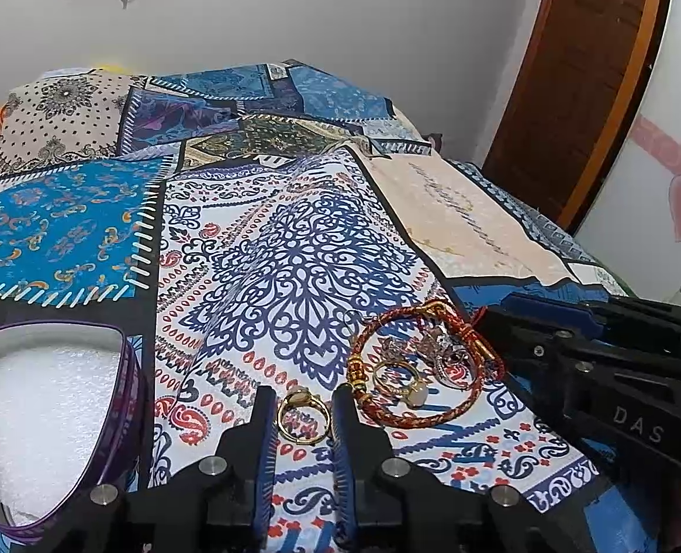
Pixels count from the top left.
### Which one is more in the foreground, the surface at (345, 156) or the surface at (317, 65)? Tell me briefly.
Closer: the surface at (345, 156)

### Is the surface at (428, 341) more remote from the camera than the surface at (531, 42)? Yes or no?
no

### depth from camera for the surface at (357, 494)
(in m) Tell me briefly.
The depth is 0.073m.

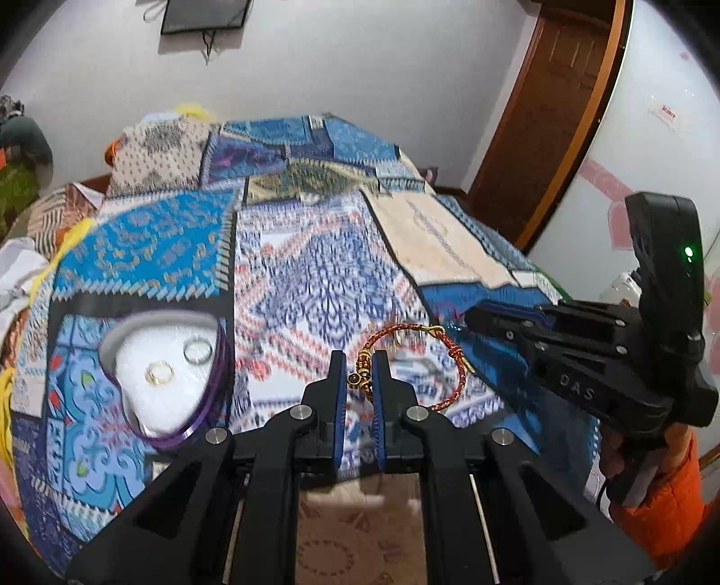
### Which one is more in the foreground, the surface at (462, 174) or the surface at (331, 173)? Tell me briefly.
Closer: the surface at (331, 173)

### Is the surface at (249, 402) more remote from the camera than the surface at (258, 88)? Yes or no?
no

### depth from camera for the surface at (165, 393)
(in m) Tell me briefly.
The depth is 0.134m.

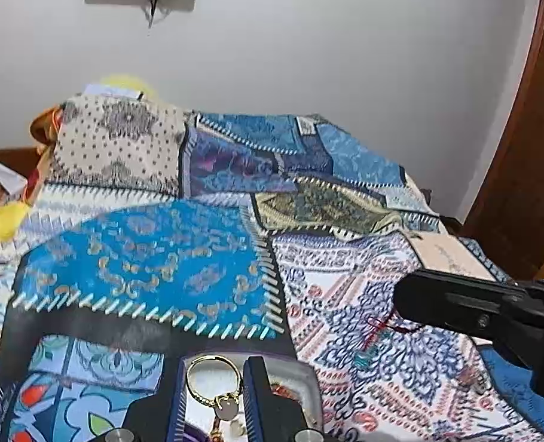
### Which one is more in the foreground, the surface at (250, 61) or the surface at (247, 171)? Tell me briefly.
Closer: the surface at (247, 171)

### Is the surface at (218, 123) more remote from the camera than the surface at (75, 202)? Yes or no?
yes

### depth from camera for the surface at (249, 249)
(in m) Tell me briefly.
The depth is 0.375m.

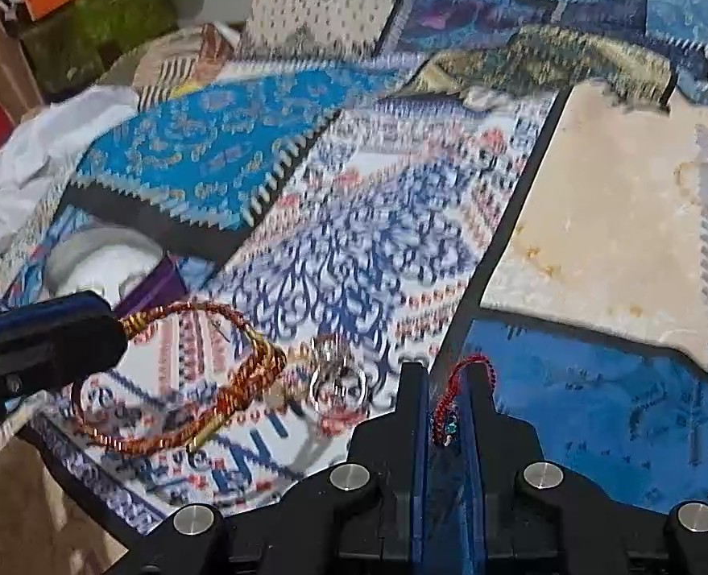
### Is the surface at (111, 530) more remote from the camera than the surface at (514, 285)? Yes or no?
no

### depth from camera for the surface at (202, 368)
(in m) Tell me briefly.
The depth is 0.196m.

